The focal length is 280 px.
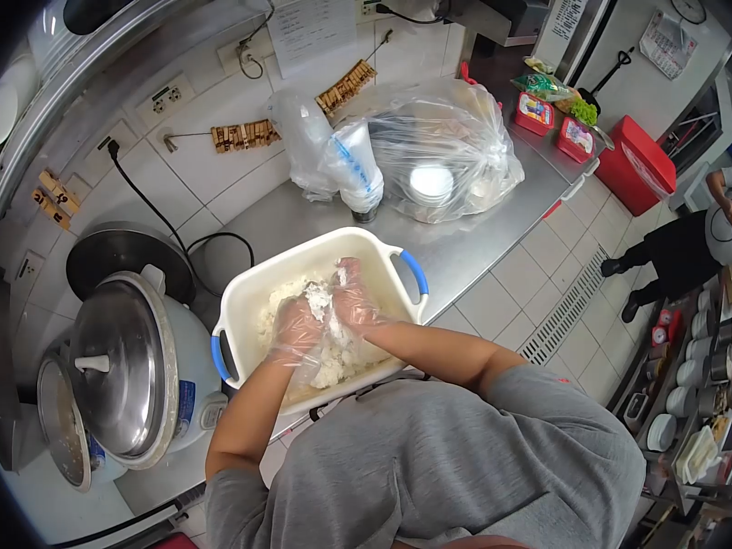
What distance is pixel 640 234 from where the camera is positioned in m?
1.328

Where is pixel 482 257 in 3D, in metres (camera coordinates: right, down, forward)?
(0.324, -0.047, 0.740)

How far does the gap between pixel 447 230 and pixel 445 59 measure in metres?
0.627

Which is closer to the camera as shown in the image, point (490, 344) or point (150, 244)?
point (490, 344)

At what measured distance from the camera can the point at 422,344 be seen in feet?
1.348

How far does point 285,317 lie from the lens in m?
0.454

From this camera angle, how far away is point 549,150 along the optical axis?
926 millimetres

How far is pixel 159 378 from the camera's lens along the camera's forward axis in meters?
0.396

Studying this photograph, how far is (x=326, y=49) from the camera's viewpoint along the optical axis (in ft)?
1.639

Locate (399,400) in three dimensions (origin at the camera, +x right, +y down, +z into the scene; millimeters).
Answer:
(35, 136, 282)

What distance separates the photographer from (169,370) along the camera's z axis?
405 millimetres

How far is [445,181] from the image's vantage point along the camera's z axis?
0.659 m

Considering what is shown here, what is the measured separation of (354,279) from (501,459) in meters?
0.371

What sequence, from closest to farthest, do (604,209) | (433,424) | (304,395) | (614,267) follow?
1. (433,424)
2. (304,395)
3. (614,267)
4. (604,209)

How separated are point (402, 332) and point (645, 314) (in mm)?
2124

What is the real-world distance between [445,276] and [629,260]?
173.9 cm

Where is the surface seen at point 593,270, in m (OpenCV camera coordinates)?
(1.572, -0.028, 1.486)

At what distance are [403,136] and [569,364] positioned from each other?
1.616 m

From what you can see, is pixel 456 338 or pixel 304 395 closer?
pixel 456 338

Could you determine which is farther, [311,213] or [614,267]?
[614,267]

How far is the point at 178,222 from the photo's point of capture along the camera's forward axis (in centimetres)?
66.5

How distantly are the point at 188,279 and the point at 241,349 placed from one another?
1.091ft

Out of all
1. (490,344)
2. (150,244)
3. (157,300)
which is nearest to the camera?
(490,344)
